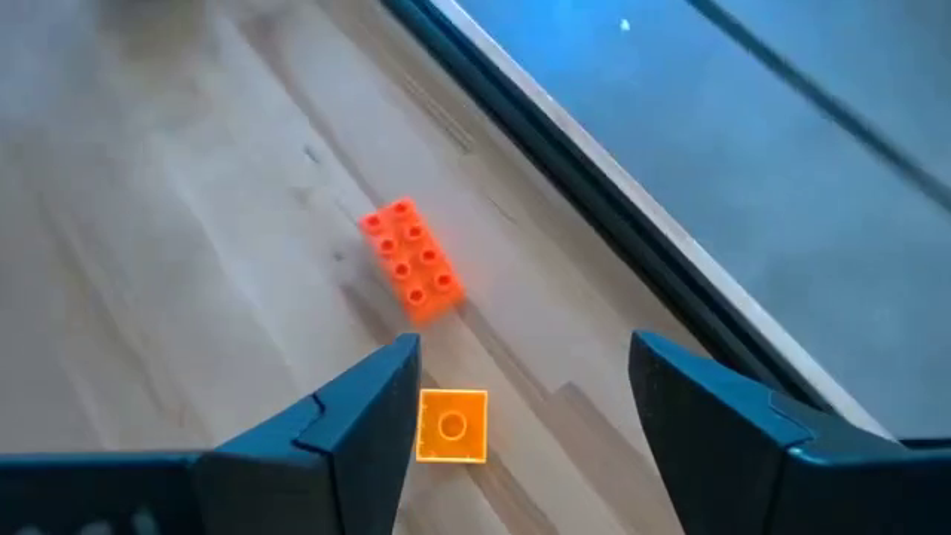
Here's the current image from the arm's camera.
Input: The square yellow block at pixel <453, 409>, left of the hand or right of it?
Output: left
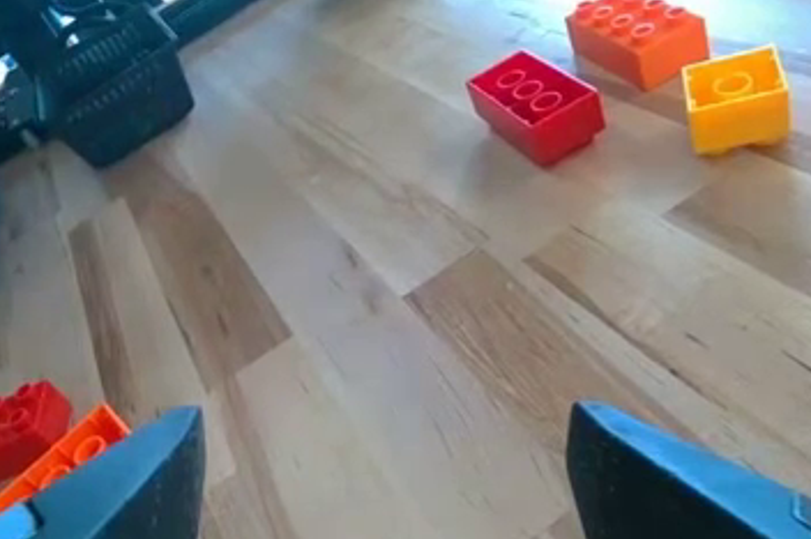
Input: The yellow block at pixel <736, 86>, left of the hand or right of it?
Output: right
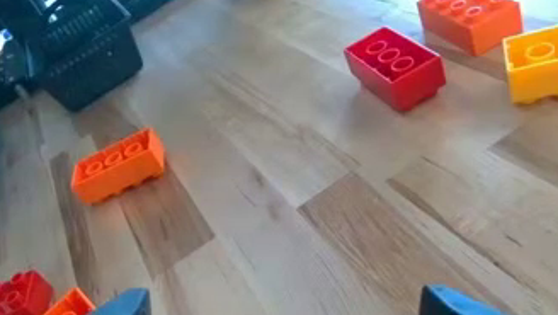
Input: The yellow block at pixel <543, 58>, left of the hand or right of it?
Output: right
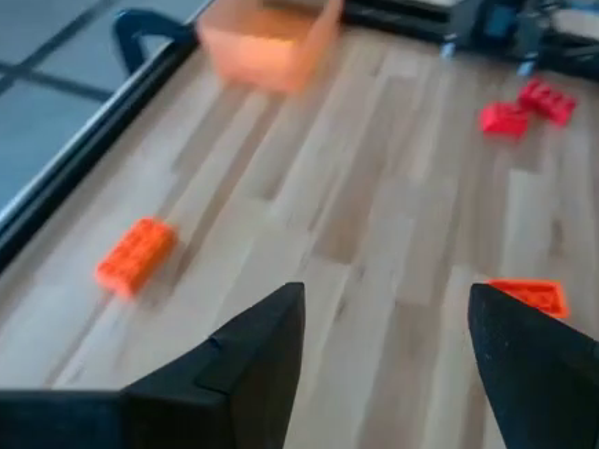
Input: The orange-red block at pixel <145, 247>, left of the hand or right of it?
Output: left
